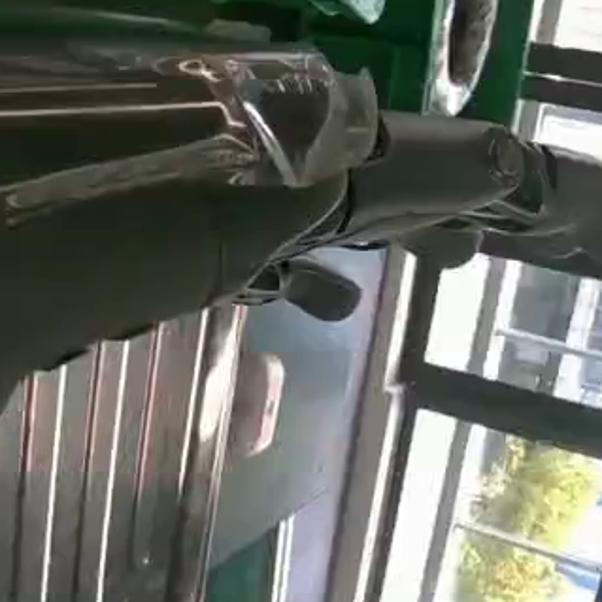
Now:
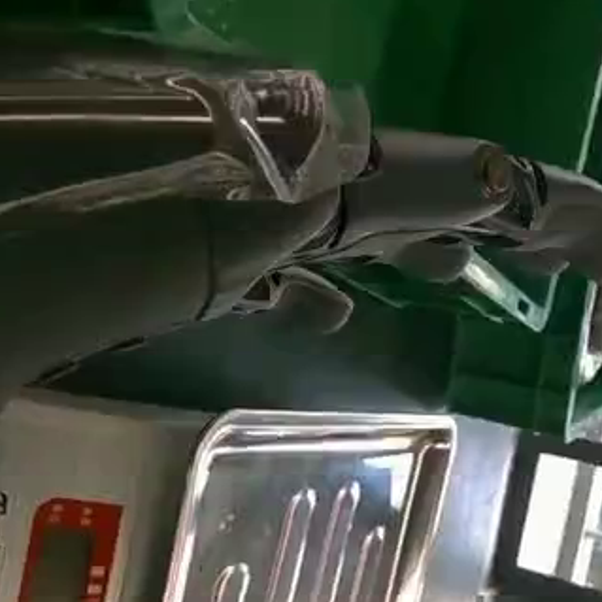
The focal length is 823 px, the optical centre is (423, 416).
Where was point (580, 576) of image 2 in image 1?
[491, 372]
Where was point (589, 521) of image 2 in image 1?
[500, 320]
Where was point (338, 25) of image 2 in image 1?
out of view
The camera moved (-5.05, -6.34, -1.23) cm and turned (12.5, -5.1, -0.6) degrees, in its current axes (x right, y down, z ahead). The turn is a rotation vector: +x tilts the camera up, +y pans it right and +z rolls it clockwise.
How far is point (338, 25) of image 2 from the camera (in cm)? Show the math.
In image 1: out of view, so can't triangulate
Estimated depth ≈ 46.3 cm
